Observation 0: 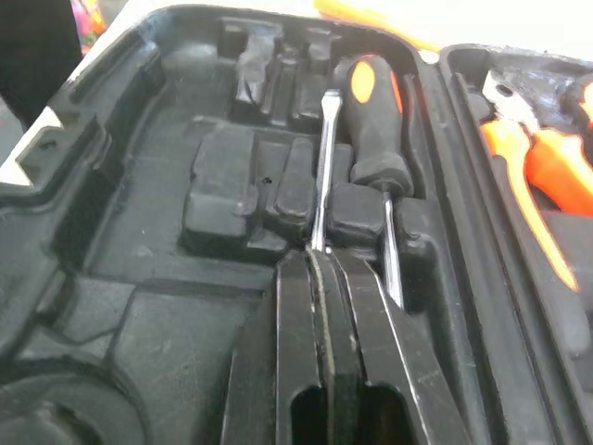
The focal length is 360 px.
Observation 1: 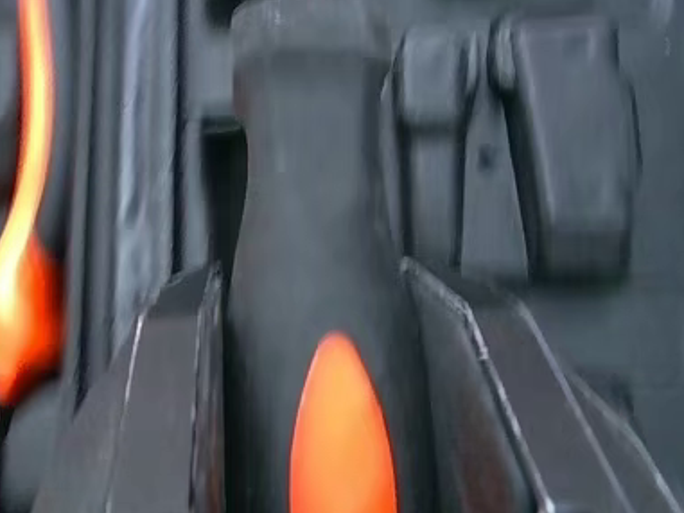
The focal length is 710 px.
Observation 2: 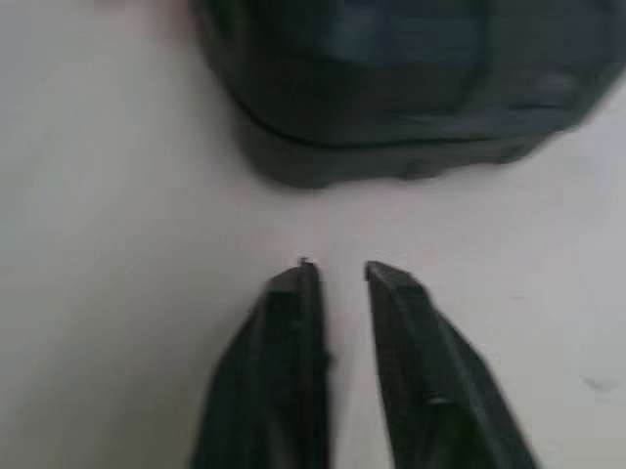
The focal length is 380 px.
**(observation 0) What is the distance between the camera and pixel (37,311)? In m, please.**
0.093 m

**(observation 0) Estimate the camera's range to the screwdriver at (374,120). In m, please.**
0.152 m

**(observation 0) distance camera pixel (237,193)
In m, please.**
0.123 m

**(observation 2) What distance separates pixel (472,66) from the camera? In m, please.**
0.095 m

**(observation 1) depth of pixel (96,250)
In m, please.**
0.111 m

